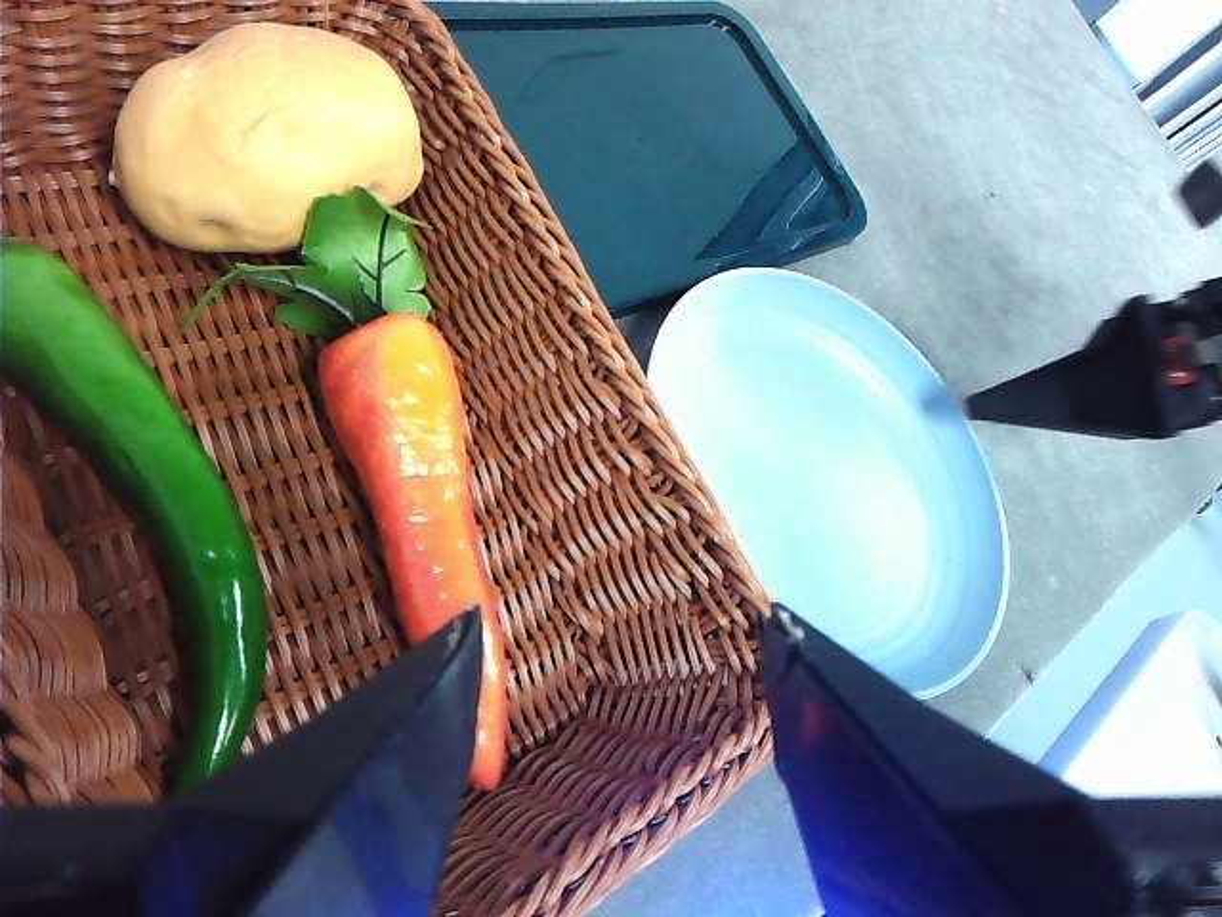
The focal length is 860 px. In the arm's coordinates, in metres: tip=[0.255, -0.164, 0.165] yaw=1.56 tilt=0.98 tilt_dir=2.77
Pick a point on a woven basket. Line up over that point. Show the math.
Woven basket: pixel (611, 575)
Going straight down, the gripper lands at: (377, 797)
Offset right in the image ≈ 0.062 m
Offset up in the image ≈ 0.072 m
Image right, in the arm's axes = (cos(yaw), sin(yaw)) = (cos(1.56), sin(1.56)) = (0.011, 1.000)
Image up, in the arm's axes = (-sin(yaw), cos(yaw)) = (-1.000, 0.011)
Move = offset right × image right + offset up × image up = 0.062 × (0.011, 1.000) + 0.072 × (-1.000, 0.011) = (-0.071, 0.063) m
Goal = tip + move = (0.255, -0.164) + (-0.071, 0.063) = (0.184, -0.101) m
Length of the move = √((-0.071)² + 0.063²) = 0.095 m
Lined up already (within 0.02 m)? 0.095 ≥ 0.02, so no
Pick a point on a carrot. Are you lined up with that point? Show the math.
Carrot: pixel (411, 505)
Going straight down, the gripper lands at: (377, 797)
Offset right in the image ≈ -0.011 m (measured parallel to the ground, though from here the point appears right of the landing spot)
Offset up in the image ≈ 0.074 m
Image right, in the arm's axes = (cos(yaw), sin(yaw)) = (cos(1.56), sin(1.56)) = (0.011, 1.000)
Image up, in the arm's axes = (-sin(yaw), cos(yaw)) = (-1.000, 0.011)
Move = offset right × image right + offset up × image up = -0.011 × (0.011, 1.000) + 0.074 × (-1.000, 0.011) = (-0.074, -0.010) m
Goal = tip + move = (0.255, -0.164) + (-0.074, -0.010) = (0.181, -0.174) m
Length of the move = √((-0.074)² + (-0.010)²) = 0.075 m
Lined up (within 0.02 m)? 0.075 ≥ 0.02, so no
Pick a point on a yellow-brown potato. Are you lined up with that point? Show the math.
Yellow-brown potato: pixel (270, 130)
Going straight down, the gripper lands at: (377, 797)
Offset right in the image ≈ -0.072 m
Offset up in the image ≈ 0.164 m
Image right, in the arm's axes = (cos(yaw), sin(yaw)) = (cos(1.56), sin(1.56)) = (0.011, 1.000)
Image up, in the arm's axes = (-sin(yaw), cos(yaw)) = (-1.000, 0.011)
Move = offset right × image right + offset up × image up = -0.072 × (0.011, 1.000) + 0.164 × (-1.000, 0.011) = (-0.165, -0.070) m
Goal = tip + move = (0.255, -0.164) + (-0.165, -0.070) = (0.090, -0.234) m
Length of the move = √((-0.165)² + (-0.070)²) = 0.179 m
Lined up (within 0.02 m)? 0.179 ≥ 0.02, so no
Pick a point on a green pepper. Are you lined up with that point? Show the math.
Green pepper: pixel (144, 469)
Going straight down, the gripper lands at: (377, 797)
Offset right in the image ≈ -0.079 m
Offset up in the image ≈ 0.068 m
Image right, in the arm's axes = (cos(yaw), sin(yaw)) = (cos(1.56), sin(1.56)) = (0.011, 1.000)
Image up, in the arm's axes = (-sin(yaw), cos(yaw)) = (-1.000, 0.011)
Move = offset right × image right + offset up × image up = -0.079 × (0.011, 1.000) + 0.068 × (-1.000, 0.011) = (-0.069, -0.078) m
Goal = tip + move = (0.255, -0.164) + (-0.069, -0.078) = (0.186, -0.242) m
Length of the move = √((-0.069)² + (-0.078)²) = 0.104 m
Lined up (within 0.02 m)? 0.104 ≥ 0.02, so no
